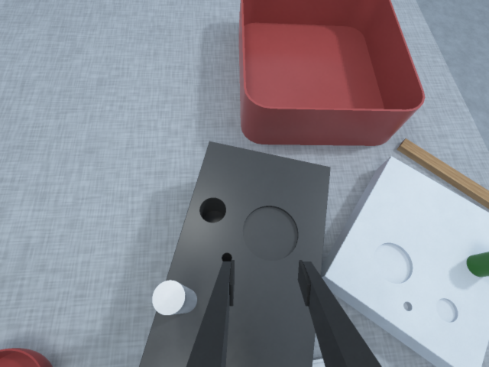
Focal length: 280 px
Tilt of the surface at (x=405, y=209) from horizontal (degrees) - 0 deg
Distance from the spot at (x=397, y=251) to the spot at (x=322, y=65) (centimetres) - 27 cm
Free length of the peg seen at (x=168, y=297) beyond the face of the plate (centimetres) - 6 cm
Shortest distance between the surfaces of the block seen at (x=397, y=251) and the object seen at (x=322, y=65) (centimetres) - 3 cm
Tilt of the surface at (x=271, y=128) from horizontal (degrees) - 90 deg
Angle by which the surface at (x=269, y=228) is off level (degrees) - 0 deg
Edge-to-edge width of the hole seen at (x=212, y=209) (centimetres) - 2 cm
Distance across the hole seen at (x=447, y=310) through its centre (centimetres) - 2 cm
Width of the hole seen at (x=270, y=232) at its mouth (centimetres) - 4 cm
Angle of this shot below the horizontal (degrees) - 66 deg
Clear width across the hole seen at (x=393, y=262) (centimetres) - 4 cm
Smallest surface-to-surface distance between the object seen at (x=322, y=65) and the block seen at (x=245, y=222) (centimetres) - 6 cm
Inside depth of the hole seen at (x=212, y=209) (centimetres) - 3 cm
